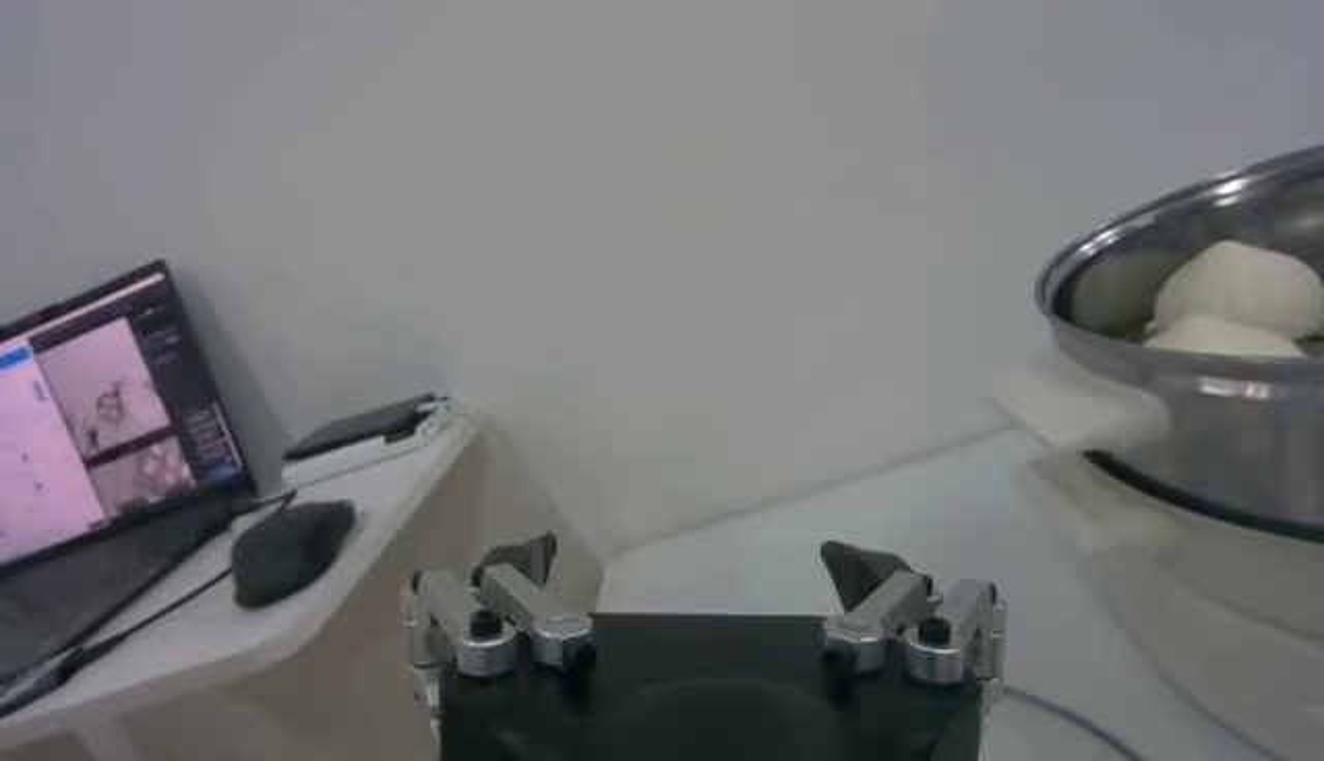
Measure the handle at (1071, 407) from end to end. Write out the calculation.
Real size ≈ 7.2 cm
Edges: (1004, 378), (1144, 439)
Apparent size = sqrt((1144 - 1004)^2 + (439 - 378)^2) = 153 px
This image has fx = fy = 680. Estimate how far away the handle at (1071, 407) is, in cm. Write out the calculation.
Distance = focal length * real size / apparent size = 680 * 7.2 / 153 = 32.0 cm
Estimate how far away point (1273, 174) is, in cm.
38.9
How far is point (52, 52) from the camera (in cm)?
63.3
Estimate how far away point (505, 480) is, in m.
0.728
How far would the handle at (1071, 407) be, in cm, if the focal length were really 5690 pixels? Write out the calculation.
Distance = focal length * real size / apparent size = 5690 * 7.2 / 153 = 267.8 cm
